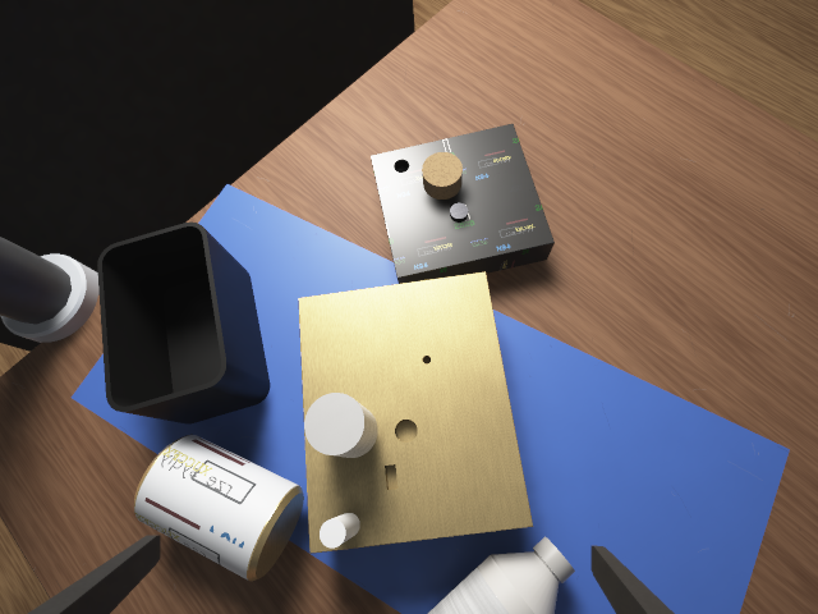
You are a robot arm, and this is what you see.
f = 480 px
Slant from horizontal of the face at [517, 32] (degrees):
0
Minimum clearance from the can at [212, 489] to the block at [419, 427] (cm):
1.3
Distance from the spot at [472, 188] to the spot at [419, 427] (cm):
23.2
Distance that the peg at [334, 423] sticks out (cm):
6.1
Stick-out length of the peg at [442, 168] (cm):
2.3
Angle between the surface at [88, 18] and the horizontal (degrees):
90
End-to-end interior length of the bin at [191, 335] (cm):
13.8
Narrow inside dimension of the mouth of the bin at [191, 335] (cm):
8.7
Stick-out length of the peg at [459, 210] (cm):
0.7
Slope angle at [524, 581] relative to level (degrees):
39
